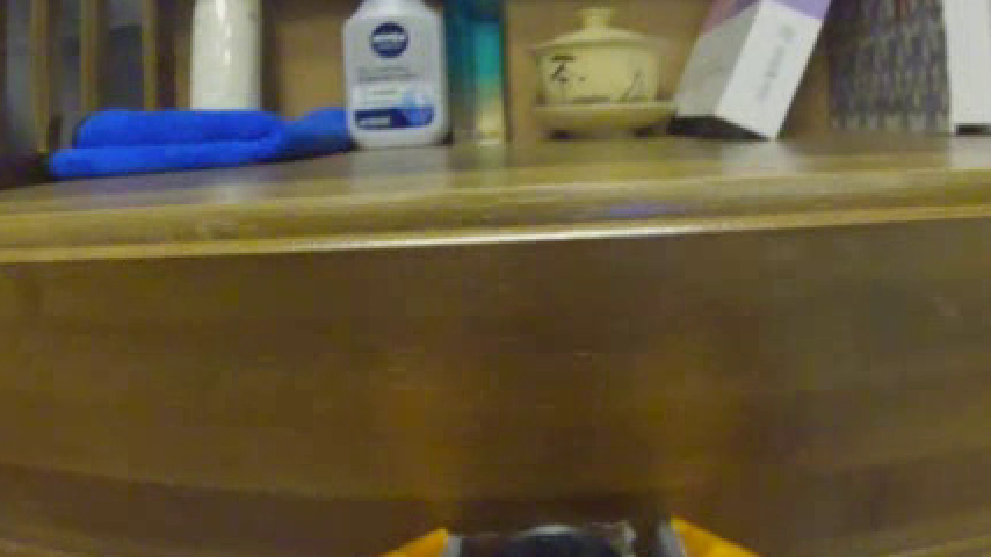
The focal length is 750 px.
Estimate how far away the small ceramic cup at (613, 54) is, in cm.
41.3
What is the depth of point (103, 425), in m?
0.142
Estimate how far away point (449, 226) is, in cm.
13.8
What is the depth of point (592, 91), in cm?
39.8
